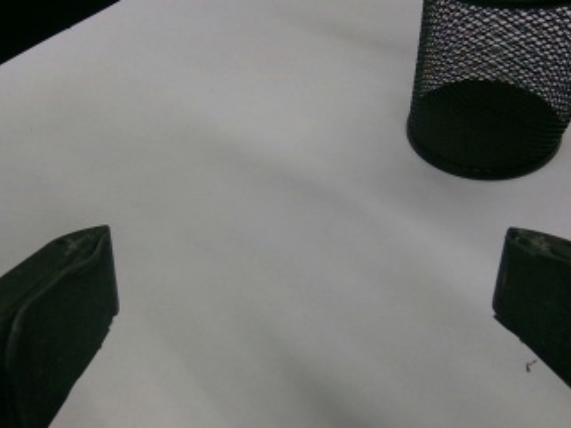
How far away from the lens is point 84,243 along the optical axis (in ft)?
0.235

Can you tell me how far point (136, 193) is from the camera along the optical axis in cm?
24.9

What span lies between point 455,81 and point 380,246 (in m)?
0.086

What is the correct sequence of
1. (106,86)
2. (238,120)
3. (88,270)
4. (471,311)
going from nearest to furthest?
(88,270), (471,311), (238,120), (106,86)

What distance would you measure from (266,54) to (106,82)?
5.83 inches

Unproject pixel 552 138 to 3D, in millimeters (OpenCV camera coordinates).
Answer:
(138, -39, 205)

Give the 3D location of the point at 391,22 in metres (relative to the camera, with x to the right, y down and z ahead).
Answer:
(0.089, -0.162, 0.329)

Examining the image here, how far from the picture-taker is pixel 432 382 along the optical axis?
6.15 inches

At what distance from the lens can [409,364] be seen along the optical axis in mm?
162

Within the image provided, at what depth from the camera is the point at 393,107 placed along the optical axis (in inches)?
10.32

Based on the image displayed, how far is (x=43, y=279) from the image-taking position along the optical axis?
0.060m

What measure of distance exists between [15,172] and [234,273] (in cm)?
20.6

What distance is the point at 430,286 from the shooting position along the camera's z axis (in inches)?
7.14

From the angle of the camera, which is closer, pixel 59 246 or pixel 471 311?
pixel 59 246

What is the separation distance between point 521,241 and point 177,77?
1.027 feet

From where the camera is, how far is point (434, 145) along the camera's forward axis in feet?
0.711

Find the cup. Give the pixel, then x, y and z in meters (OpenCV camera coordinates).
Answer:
(496,98), at (0.098, -0.053, 0.183)

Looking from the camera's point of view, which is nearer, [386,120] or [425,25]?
[425,25]
